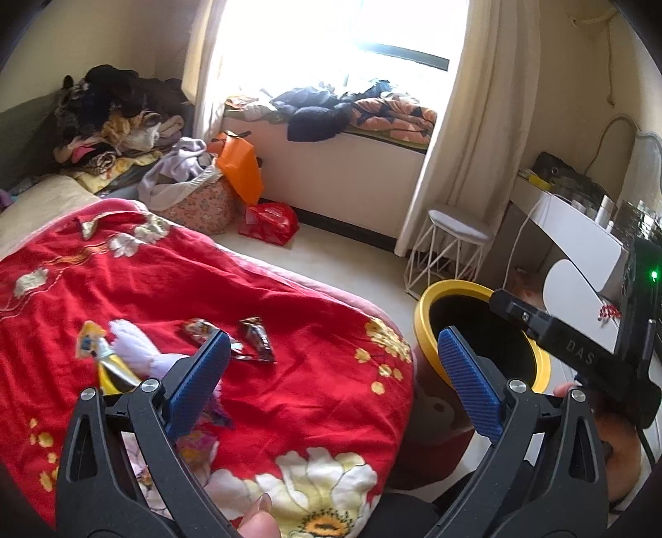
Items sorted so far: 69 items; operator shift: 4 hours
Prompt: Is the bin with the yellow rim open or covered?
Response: The bin is open at the top.

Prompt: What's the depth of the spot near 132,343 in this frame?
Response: about 0.194 m

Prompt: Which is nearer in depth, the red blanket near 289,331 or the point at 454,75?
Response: the red blanket near 289,331

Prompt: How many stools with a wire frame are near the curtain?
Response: There is one stool.

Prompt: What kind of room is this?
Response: A bedroom

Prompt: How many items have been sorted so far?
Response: 69 items

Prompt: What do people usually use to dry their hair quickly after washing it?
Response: A hair dryer

